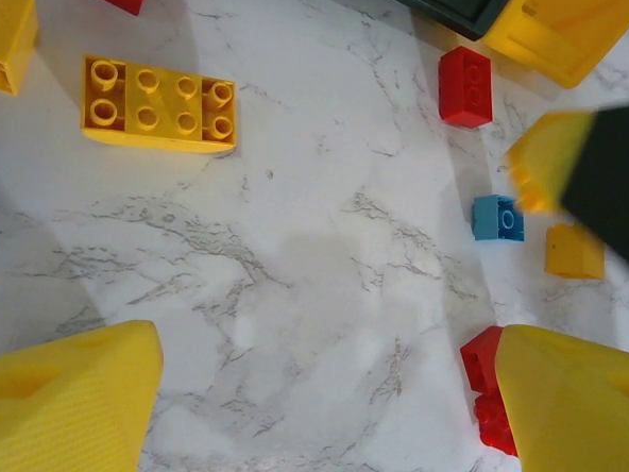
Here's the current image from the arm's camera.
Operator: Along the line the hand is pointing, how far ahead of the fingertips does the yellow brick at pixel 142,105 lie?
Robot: 10.4 centimetres.
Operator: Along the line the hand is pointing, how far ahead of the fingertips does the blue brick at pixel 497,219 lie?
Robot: 18.0 centimetres.
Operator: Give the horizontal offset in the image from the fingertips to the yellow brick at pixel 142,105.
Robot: 7.9 centimetres to the left.
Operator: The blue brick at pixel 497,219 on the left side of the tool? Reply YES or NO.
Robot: NO.
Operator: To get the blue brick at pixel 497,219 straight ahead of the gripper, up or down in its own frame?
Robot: Down.
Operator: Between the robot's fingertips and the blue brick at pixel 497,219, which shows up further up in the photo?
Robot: The blue brick at pixel 497,219.
